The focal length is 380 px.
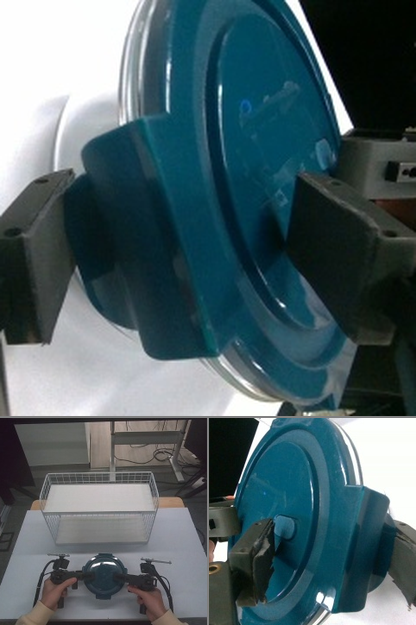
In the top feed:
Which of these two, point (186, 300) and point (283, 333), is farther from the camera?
point (283, 333)

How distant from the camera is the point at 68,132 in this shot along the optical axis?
15.2 centimetres

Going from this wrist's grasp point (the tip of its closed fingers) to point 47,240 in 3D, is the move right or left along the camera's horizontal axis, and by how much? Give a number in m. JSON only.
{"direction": "left", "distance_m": 0.026}

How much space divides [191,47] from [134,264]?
5.6 centimetres

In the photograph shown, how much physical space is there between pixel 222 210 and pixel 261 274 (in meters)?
0.020

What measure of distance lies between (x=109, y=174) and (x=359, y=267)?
0.057 meters

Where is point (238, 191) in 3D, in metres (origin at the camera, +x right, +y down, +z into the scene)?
(0.007, -0.004, 0.097)

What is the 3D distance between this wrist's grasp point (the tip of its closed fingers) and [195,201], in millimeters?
25

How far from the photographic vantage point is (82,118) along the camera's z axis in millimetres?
161

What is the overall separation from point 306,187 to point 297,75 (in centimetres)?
8.6

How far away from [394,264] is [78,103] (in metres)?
0.138

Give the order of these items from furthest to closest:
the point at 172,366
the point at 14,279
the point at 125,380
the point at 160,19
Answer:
the point at 172,366, the point at 125,380, the point at 160,19, the point at 14,279

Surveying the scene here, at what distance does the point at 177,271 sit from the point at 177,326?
0.013 meters

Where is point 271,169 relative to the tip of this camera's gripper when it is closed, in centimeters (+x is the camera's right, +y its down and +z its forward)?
(2.8, -0.7, 1.0)

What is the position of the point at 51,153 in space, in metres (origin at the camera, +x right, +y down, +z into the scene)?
(-0.063, -0.022, 0.144)

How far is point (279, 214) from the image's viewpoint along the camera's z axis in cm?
11.7

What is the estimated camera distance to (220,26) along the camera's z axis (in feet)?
0.373

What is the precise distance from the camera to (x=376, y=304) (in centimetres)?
8.4

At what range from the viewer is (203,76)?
9.9 centimetres

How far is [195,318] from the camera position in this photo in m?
0.080

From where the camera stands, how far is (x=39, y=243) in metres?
0.073

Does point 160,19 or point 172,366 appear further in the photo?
point 172,366

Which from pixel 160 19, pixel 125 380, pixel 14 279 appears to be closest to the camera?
pixel 14 279

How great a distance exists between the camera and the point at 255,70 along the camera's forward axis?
126 millimetres

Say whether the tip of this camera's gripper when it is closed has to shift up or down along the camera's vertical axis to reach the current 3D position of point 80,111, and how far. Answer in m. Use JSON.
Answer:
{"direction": "up", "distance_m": 0.038}

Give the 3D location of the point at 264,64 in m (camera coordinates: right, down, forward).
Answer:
(0.019, -0.050, 0.136)
